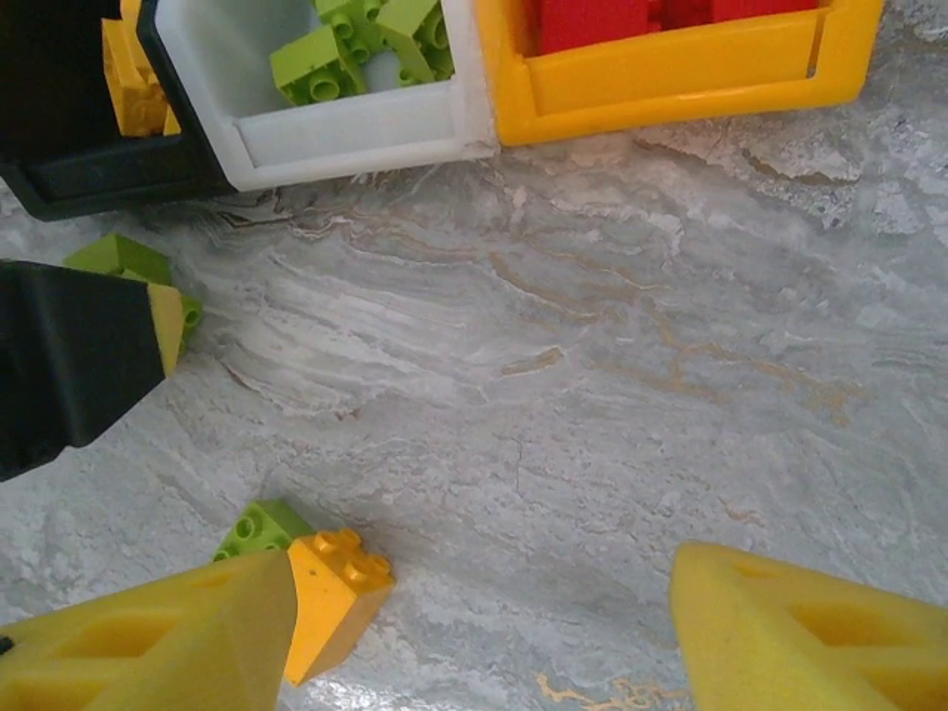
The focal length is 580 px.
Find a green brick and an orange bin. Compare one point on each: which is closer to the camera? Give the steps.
Green brick: pixel (314, 70), depth ≈ 24.9 cm
Orange bin: pixel (794, 59), depth ≈ 18.0 cm
Comparison: 18.0 < 24.9
Closer: orange bin
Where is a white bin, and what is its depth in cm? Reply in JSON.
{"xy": [268, 141], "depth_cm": 23.6}
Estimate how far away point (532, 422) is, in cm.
22.1
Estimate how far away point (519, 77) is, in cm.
19.8
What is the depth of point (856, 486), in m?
0.185
